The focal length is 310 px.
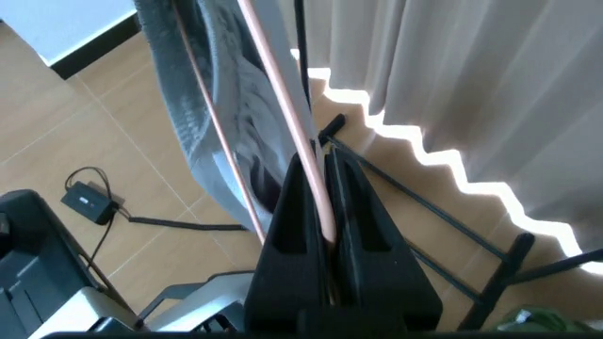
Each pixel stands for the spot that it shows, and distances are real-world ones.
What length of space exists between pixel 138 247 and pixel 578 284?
1.369 m

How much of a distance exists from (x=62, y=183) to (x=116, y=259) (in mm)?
451

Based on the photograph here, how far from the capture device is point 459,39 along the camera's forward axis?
73.7 cm

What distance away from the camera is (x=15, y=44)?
65.24 inches

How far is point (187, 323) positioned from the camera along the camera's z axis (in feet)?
2.350

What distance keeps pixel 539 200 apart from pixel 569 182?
100mm

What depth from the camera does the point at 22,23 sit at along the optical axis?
1308 millimetres

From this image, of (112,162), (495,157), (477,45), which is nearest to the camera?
(477,45)

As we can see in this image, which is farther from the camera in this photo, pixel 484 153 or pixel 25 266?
pixel 484 153

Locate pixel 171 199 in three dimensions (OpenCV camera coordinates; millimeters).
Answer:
(-487, 104, 1143)

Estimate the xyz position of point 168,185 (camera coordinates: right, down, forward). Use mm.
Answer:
(-513, 52, 1169)

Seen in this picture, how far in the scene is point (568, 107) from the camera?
2.267ft

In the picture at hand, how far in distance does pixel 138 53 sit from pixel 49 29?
0.391 m

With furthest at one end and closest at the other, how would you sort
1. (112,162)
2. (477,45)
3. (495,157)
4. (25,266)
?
(112,162)
(495,157)
(477,45)
(25,266)

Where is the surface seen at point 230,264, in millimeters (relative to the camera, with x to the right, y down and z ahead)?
(-238, 308, 1016)

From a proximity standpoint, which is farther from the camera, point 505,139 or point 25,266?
point 505,139

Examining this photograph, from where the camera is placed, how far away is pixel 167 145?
124.2 cm

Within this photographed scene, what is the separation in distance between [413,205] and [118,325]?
2.843ft

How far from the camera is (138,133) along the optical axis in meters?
1.290

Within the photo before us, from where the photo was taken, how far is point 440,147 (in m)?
1.046

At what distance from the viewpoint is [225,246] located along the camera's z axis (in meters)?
1.043

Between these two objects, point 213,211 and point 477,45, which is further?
point 213,211

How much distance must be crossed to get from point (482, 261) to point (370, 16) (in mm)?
781
